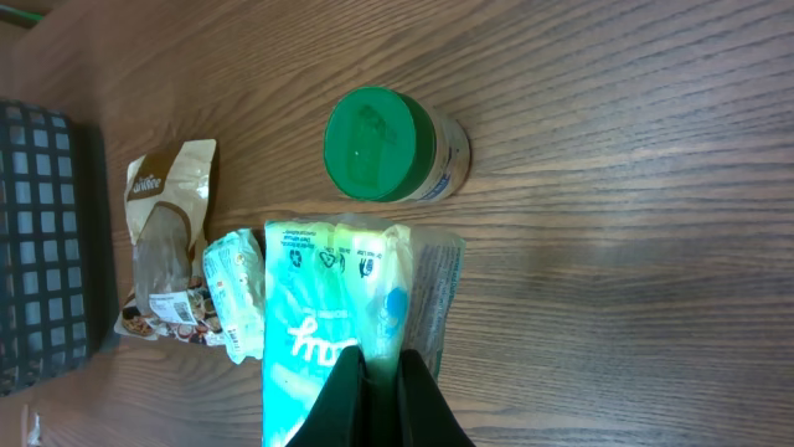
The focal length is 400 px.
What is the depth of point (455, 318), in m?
0.294
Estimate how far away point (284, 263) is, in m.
0.108
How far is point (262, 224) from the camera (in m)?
0.402
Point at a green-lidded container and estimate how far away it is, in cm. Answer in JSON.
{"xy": [398, 155], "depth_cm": 22.0}
